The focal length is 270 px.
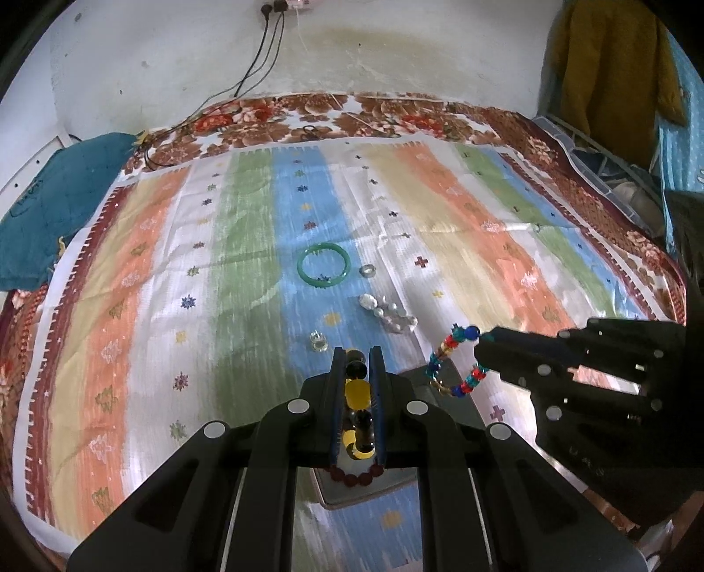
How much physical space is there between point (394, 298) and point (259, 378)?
0.621ft

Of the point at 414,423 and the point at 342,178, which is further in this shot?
the point at 342,178

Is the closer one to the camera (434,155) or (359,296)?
(359,296)

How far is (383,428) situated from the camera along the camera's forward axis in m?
0.071

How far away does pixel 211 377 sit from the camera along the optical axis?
0.252m

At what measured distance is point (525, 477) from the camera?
4.6cm

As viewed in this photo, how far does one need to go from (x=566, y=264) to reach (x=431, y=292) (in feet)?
1.106

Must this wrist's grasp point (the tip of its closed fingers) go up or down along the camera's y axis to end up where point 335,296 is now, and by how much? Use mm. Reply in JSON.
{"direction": "up", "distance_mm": 27}

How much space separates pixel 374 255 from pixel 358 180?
0.217 metres

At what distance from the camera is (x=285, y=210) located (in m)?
0.446

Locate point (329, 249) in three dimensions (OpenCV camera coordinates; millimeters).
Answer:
(-40, -60, 392)

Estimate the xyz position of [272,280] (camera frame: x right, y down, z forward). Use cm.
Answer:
(-11.4, -1.4, 35.2)

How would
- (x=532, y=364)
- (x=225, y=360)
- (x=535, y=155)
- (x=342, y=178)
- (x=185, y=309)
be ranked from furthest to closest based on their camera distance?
(x=535, y=155)
(x=342, y=178)
(x=185, y=309)
(x=225, y=360)
(x=532, y=364)

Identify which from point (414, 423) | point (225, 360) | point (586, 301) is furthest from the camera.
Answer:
point (586, 301)

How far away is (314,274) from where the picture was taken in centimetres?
36.2

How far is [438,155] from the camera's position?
2.124 feet

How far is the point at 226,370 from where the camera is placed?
26.1cm

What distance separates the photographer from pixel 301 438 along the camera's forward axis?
0.220 feet

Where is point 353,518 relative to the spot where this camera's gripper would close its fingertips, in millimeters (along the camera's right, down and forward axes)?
(-3, 168, 46)

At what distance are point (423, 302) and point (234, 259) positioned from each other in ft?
0.901

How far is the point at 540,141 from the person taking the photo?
2.651 feet

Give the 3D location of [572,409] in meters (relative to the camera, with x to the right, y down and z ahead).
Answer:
(0.088, 0.049, 0.076)

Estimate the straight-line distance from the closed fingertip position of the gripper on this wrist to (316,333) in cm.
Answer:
18.2

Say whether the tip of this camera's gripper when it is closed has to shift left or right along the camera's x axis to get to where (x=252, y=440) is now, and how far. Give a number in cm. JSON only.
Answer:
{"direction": "left", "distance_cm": 3.0}

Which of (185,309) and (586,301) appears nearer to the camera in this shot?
(185,309)

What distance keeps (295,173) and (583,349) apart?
56.2 centimetres

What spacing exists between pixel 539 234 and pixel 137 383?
0.736m
